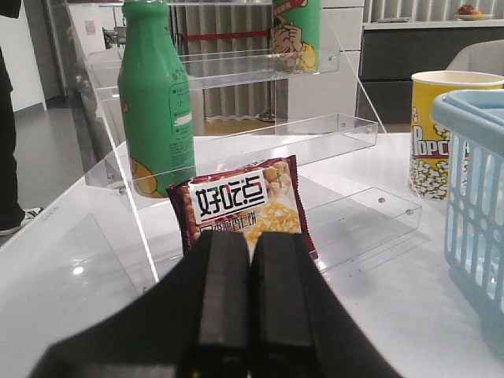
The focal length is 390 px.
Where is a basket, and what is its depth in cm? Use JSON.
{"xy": [471, 113], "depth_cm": 32.1}
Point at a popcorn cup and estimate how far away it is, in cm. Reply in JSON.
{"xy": [429, 157], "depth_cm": 57.8}
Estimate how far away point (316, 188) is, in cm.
64.4
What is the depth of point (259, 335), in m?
0.07
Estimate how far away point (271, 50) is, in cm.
56.1
